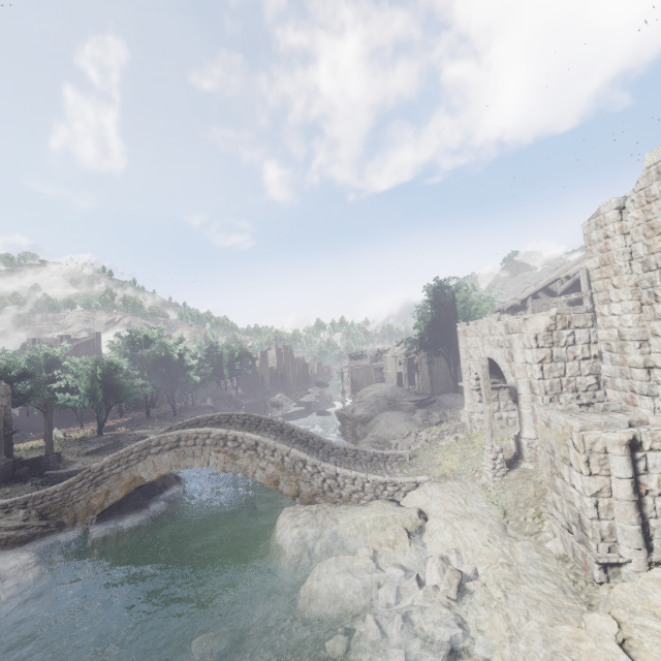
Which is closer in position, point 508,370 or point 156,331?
point 508,370

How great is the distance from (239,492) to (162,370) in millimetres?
30356

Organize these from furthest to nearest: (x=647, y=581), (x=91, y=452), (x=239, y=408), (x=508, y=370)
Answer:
(x=239, y=408)
(x=91, y=452)
(x=508, y=370)
(x=647, y=581)

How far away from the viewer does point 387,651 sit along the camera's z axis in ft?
25.4

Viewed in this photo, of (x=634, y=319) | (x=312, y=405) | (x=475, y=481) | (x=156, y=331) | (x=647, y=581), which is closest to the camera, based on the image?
(x=647, y=581)

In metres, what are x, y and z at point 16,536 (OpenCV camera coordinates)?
(-12.54, 8.22, 13.18)

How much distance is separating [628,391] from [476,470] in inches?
284

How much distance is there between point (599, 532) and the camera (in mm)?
7637

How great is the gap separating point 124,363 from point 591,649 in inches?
1489

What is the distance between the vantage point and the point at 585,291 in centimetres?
2223

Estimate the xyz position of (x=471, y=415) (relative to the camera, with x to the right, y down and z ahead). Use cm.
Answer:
(817, 494, 1916)

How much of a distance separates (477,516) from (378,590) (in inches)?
168

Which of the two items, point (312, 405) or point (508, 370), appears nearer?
point (508, 370)

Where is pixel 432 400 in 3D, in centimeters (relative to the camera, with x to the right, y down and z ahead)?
(1016, 696, 3300)

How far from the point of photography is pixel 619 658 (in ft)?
15.3

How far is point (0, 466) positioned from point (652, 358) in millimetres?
30441

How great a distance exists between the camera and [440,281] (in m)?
35.8

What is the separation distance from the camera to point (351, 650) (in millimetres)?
8094

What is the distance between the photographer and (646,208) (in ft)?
27.5

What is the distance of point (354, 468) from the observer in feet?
55.8

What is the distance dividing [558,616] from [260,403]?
217 ft

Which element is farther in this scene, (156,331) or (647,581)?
(156,331)

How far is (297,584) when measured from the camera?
1105cm
